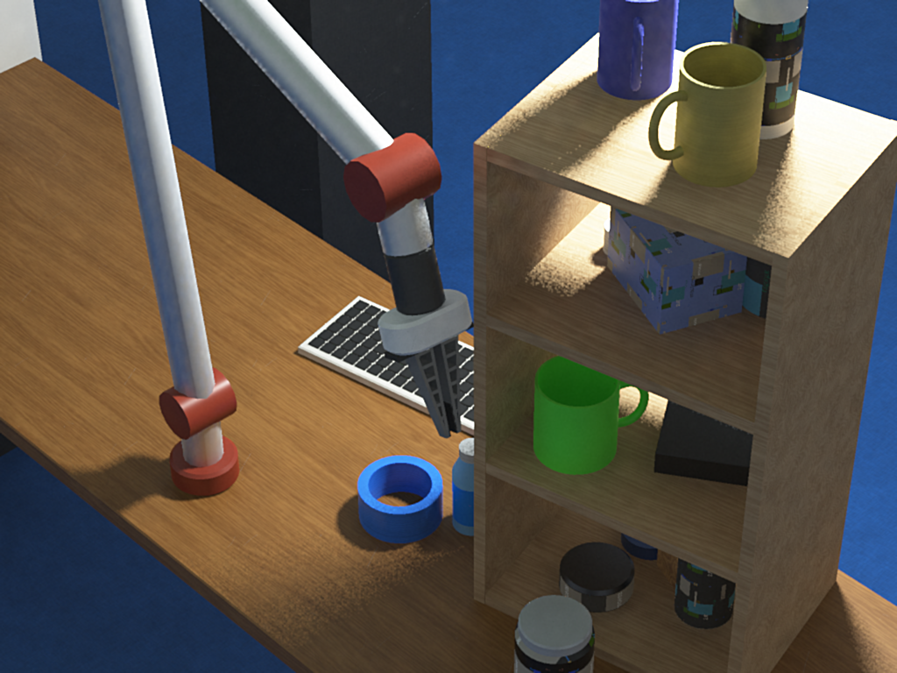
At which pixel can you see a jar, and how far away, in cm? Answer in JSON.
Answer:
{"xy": [554, 637], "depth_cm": 223.5}

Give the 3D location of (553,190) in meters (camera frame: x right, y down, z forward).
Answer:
(0.108, -0.151, 2.231)

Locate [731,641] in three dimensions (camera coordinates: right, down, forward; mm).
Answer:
(297, 319, 2261)

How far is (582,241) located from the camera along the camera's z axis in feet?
7.523

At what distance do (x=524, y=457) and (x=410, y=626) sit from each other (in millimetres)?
257

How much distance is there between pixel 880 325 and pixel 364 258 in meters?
0.943

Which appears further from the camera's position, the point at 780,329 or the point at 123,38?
the point at 123,38

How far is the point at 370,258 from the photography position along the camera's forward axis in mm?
3783

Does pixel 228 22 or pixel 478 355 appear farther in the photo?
pixel 478 355

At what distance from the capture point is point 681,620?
95.28 inches

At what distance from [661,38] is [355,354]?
83.1 centimetres

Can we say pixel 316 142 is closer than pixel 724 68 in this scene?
No

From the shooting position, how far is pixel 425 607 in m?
2.465

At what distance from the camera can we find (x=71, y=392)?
2760 mm

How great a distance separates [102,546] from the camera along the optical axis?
3483 millimetres

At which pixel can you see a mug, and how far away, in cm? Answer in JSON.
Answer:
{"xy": [583, 425], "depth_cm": 226.8}

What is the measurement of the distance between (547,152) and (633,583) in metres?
0.610

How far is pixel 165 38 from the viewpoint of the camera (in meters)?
4.678

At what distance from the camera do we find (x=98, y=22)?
15.522 feet
